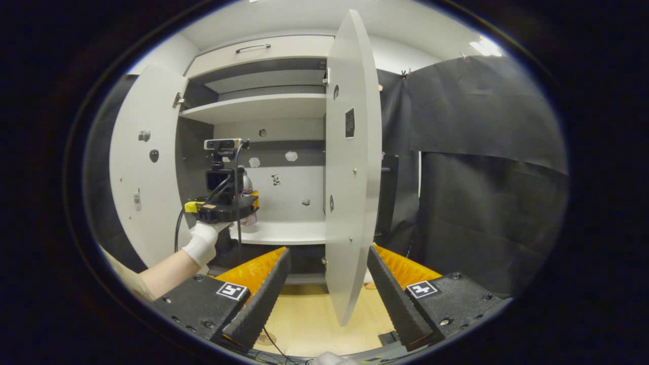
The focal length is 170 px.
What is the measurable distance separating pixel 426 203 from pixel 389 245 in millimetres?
456

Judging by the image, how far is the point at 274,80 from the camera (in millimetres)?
519

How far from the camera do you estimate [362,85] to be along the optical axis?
0.143 metres

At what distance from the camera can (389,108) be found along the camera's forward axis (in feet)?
2.951

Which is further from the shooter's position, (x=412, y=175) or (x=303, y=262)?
(x=412, y=175)

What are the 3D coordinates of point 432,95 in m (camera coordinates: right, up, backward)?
(0.662, 0.633, -0.670)

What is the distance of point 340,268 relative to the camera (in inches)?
10.67

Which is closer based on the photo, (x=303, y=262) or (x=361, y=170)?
(x=361, y=170)

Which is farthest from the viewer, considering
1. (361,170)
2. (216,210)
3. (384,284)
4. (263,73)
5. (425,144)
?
(425,144)

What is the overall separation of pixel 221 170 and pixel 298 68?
19.03 inches

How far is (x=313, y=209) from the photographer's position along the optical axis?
0.699 m

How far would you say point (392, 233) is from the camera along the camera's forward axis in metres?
1.044

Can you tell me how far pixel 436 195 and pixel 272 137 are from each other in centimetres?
92.2

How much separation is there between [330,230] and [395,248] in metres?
0.975

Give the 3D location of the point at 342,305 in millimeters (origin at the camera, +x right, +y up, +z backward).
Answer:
(37, -281, -249)

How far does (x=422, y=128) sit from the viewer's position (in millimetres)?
826

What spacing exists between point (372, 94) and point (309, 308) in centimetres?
72.9

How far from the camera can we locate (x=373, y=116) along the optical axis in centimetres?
14.4

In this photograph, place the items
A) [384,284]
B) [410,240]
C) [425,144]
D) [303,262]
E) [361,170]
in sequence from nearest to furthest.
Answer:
[384,284] → [361,170] → [303,262] → [425,144] → [410,240]

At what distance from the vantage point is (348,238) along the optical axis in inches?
8.82

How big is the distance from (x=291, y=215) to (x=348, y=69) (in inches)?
25.18

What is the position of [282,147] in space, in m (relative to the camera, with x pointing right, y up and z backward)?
(-0.172, 0.182, -0.628)

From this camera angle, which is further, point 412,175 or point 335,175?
point 412,175
